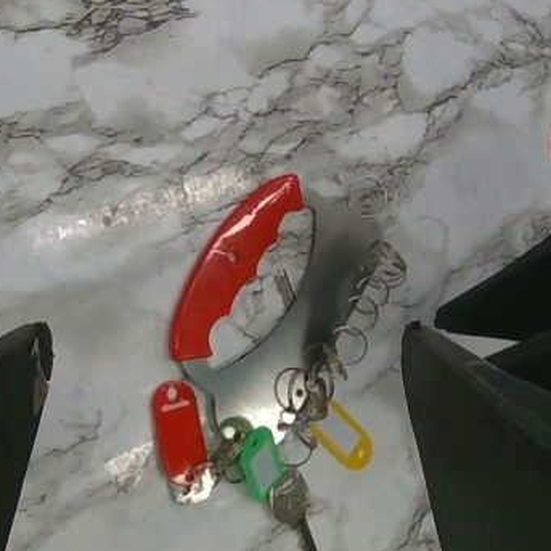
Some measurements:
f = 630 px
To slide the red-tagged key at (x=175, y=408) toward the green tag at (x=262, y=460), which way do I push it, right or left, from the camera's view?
right
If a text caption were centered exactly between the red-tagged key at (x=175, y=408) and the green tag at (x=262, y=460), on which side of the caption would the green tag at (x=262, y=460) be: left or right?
right
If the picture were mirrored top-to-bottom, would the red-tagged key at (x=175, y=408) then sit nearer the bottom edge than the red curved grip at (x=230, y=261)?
no
